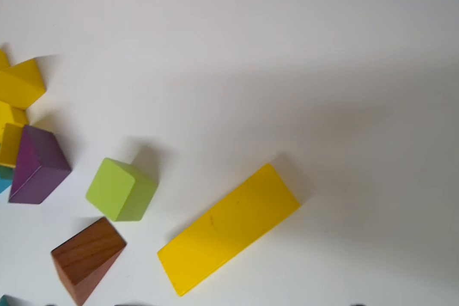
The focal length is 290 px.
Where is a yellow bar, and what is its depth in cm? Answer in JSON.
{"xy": [260, 203], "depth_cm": 17.1}
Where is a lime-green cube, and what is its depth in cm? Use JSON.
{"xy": [120, 192], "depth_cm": 18.6}
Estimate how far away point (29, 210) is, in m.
0.249
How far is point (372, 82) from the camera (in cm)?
17.6
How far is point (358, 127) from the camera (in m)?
0.175
